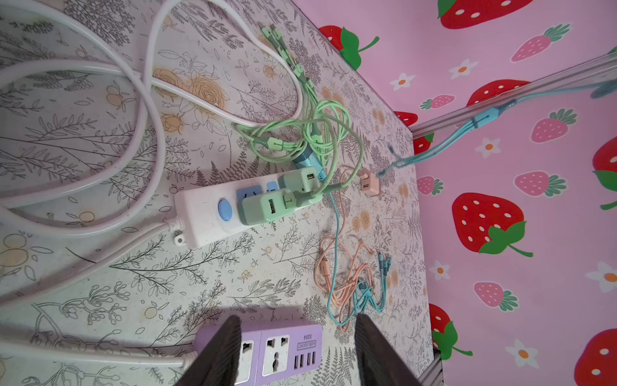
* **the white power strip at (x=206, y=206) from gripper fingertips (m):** 0.145
